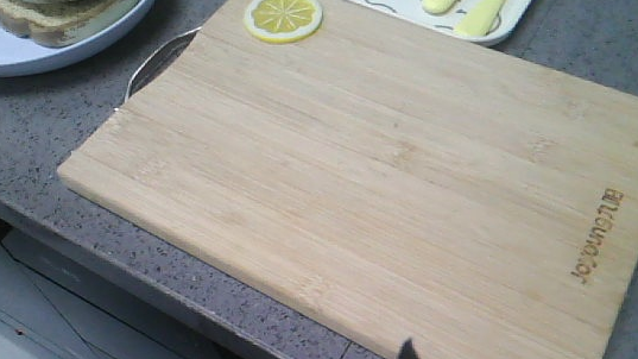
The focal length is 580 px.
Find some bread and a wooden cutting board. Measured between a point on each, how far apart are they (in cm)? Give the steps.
Bread: pixel (49, 23), depth ≈ 44.1 cm
Wooden cutting board: pixel (408, 182), depth ≈ 35.6 cm
Offset across the image ≈ 28.1 cm
Depth offset = 44.1 - 35.6 = 8.5 cm
Straight-line distance = √(offset across the image² + depth offset²) = √(28.1² + 8.5²) = 29.4 cm
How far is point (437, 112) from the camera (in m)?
0.385
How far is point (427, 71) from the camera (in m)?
0.405
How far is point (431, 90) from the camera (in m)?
0.395
